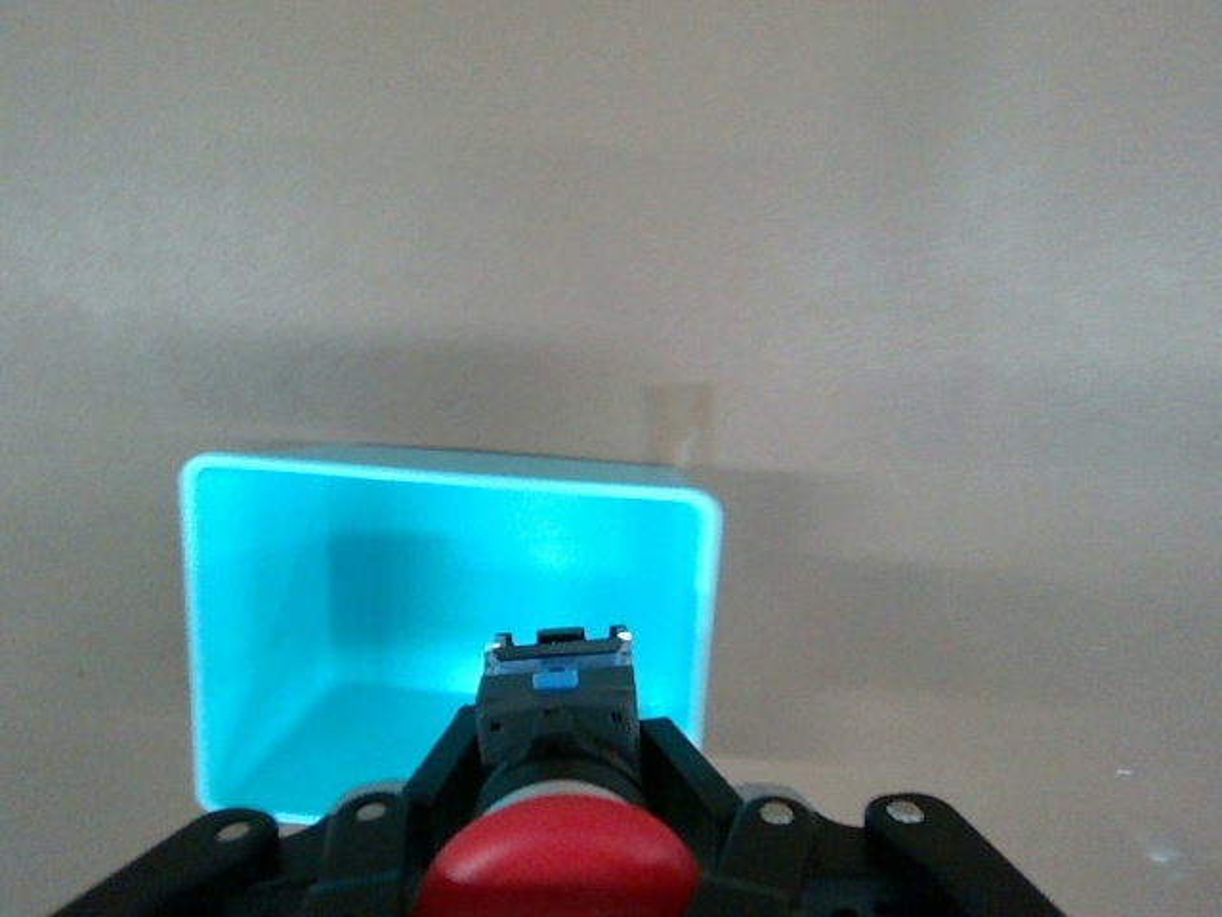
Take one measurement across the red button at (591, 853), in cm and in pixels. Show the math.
Physical size ≈ 3.4 cm
Opposite edges: (440, 853), (688, 853)
Apparent size = 688 − 440 = 248 px
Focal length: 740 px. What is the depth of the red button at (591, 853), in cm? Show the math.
Distance = focal length × physical size ÷ apparent size = 740 × 3.4 ÷ 248 = 10.1 cm
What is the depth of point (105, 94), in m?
0.24
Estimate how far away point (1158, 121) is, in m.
0.23
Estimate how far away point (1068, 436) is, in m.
0.25
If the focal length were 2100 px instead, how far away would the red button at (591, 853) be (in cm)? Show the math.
Distance = focal length × physical size ÷ apparent size = 2100 × 3.4 ÷ 248 = 28.8 cm
